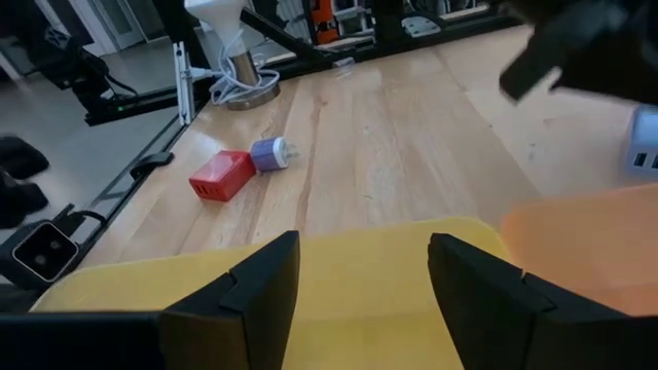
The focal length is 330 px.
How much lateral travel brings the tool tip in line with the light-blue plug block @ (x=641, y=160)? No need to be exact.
right: 209 millimeters
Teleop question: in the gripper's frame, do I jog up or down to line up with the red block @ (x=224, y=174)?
down
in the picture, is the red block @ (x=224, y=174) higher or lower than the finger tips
higher
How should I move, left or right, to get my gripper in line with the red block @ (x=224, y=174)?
left
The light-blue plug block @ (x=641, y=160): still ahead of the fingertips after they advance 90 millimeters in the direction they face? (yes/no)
yes
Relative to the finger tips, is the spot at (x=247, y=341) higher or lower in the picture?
lower
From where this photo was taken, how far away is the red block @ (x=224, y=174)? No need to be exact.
about 338 millimeters
